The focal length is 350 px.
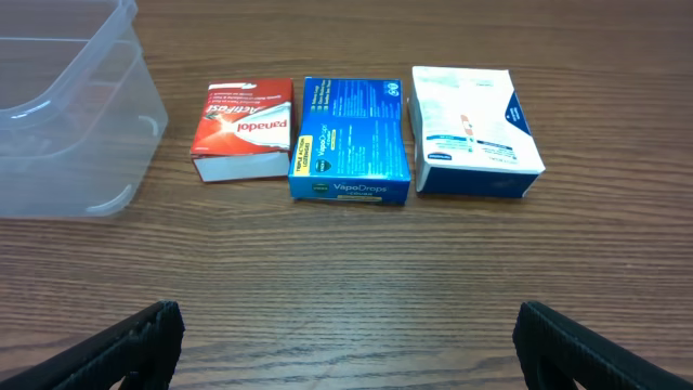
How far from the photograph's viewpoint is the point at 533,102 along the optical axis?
1.074 ft

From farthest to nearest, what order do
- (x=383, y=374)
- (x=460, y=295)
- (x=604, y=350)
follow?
(x=460, y=295), (x=383, y=374), (x=604, y=350)

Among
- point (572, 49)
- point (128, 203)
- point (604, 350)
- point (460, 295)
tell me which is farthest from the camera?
point (572, 49)

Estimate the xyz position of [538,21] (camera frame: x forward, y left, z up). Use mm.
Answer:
(424, -238, 210)

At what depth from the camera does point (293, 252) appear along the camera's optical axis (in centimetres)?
23.1

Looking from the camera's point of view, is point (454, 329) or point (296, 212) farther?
point (296, 212)

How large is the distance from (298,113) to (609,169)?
0.260 metres

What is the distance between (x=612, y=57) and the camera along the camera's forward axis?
0.374 meters

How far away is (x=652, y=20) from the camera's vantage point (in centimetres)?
42.4

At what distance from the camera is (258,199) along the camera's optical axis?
0.257 m

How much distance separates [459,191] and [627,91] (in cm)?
23.3

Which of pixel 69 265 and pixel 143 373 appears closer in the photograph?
pixel 143 373

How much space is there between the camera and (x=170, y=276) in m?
0.221

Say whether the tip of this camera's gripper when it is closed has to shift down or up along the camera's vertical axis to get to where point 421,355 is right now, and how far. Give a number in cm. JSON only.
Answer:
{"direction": "down", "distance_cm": 5.5}

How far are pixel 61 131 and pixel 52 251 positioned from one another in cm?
9.8

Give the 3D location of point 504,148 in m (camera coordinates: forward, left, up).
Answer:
(0.241, -0.110, 0.031)

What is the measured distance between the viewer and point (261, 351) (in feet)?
0.637

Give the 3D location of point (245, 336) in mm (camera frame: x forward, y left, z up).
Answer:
(199, 56, -81)

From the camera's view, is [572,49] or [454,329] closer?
[454,329]

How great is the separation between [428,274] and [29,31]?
338 mm

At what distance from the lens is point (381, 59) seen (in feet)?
1.218

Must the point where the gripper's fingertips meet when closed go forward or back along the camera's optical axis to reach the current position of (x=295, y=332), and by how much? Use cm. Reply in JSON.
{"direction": "forward", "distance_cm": 10.6}

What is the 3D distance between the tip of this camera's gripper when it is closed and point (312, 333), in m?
0.116

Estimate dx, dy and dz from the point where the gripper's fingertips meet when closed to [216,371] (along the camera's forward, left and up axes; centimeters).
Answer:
(9.3, 6.8, -6.1)

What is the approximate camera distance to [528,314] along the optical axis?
8.8 cm

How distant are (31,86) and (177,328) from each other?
0.330m

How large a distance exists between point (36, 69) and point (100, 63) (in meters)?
0.142
